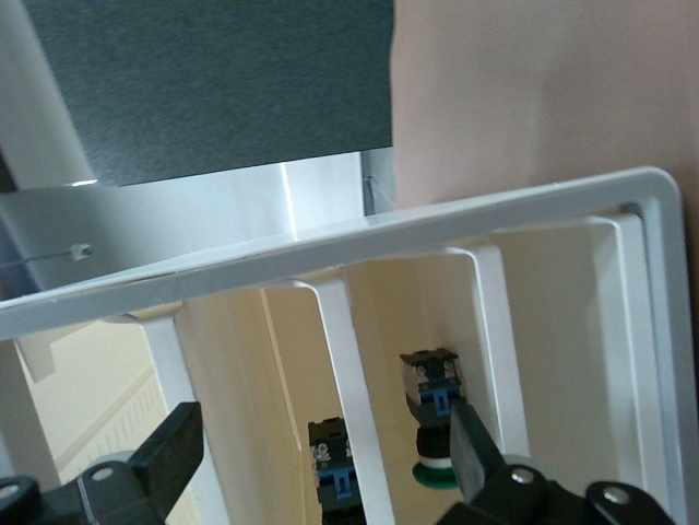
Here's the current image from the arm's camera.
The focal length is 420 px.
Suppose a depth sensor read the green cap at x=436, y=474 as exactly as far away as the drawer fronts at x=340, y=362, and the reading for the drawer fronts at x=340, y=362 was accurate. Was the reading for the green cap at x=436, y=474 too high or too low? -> too low
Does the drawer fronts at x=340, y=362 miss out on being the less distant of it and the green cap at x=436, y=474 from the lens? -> no
